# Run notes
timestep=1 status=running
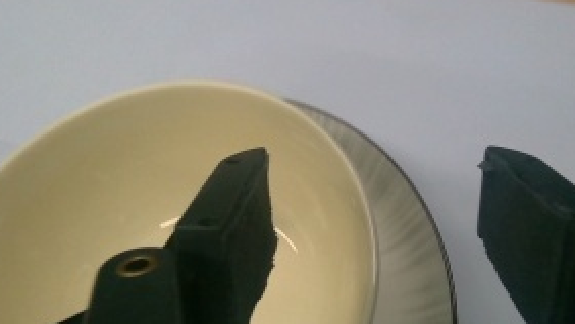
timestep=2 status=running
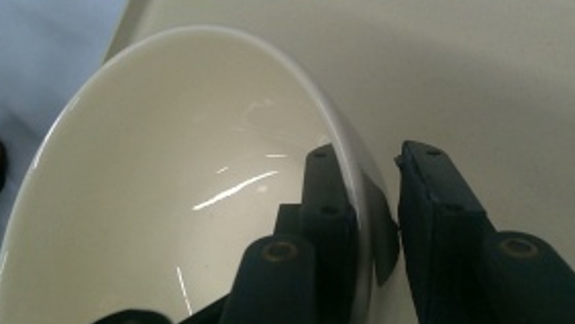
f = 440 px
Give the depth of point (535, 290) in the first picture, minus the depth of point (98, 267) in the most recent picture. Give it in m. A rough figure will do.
-0.10

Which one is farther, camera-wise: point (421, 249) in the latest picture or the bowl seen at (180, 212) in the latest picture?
bowl seen at (180, 212) in the latest picture

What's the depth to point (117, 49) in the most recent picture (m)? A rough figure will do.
0.28

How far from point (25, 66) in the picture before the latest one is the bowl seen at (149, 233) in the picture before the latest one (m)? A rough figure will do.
0.17

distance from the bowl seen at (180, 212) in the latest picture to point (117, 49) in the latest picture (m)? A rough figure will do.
0.15

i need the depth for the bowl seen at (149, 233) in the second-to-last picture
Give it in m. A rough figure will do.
0.18

